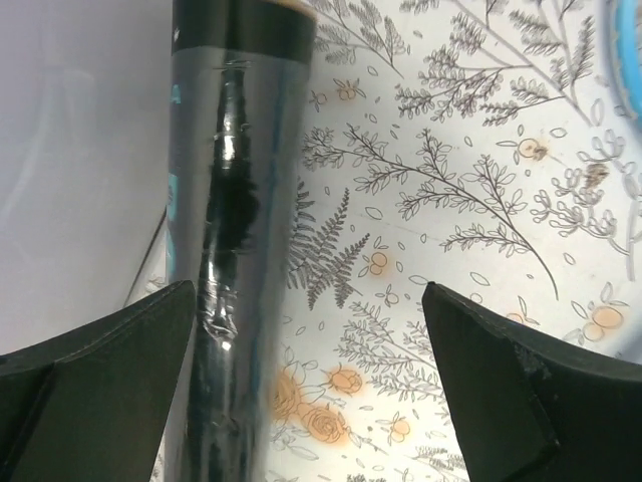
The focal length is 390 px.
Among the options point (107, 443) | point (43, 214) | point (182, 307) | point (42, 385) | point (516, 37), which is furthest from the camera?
point (43, 214)

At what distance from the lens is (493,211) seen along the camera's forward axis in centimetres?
20.1

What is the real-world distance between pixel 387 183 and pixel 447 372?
0.116m

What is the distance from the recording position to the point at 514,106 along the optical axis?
0.188m

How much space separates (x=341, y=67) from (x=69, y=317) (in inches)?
10.11

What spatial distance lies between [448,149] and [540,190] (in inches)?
1.91

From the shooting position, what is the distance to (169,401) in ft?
0.412

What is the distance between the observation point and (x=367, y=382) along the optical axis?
9.72 inches

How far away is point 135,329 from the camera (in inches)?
4.03

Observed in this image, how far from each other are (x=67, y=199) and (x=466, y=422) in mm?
220

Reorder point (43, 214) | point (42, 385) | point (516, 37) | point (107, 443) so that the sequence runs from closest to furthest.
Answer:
point (42, 385) → point (107, 443) → point (516, 37) → point (43, 214)

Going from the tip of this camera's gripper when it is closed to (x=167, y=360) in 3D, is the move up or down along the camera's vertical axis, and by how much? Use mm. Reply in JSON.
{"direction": "down", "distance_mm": 19}

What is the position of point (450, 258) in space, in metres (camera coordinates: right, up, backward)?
(0.075, -0.008, -0.213)

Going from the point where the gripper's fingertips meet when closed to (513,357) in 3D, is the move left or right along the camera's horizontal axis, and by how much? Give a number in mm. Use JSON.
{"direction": "right", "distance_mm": 45}

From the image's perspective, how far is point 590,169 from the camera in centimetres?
18.3

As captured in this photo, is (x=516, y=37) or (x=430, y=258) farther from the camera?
(x=430, y=258)

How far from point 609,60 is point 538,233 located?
0.081 m

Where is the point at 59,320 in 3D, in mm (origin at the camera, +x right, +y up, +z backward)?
(-181, -54, -278)

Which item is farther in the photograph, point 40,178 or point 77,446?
point 40,178

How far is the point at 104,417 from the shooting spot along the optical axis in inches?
3.46

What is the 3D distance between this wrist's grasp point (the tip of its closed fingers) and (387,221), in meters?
0.088

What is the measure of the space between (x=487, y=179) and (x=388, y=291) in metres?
0.081

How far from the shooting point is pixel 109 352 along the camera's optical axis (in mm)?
90

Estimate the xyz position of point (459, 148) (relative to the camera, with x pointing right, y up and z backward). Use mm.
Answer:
(75, 49, -199)

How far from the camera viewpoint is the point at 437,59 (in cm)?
19.4

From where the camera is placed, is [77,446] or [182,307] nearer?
[77,446]

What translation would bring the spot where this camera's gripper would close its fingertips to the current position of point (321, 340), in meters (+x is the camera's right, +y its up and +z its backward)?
(0.007, -0.043, -0.101)
